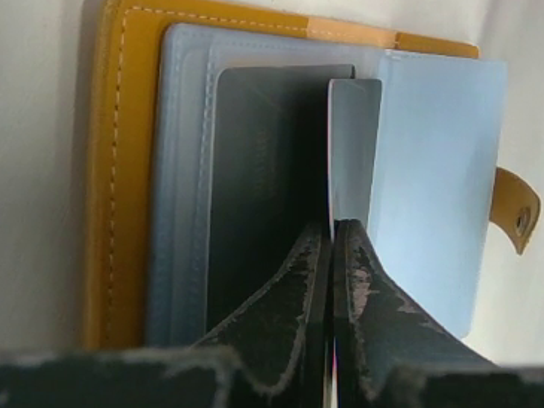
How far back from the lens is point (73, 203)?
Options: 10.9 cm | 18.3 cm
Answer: 10.9 cm
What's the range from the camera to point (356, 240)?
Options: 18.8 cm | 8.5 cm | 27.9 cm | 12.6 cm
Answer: 12.6 cm
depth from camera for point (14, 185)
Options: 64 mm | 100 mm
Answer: 100 mm
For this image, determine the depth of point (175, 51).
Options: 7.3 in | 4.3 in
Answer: 4.3 in
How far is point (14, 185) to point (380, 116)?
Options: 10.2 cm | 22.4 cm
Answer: 10.2 cm
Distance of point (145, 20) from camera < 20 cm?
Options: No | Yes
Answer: Yes
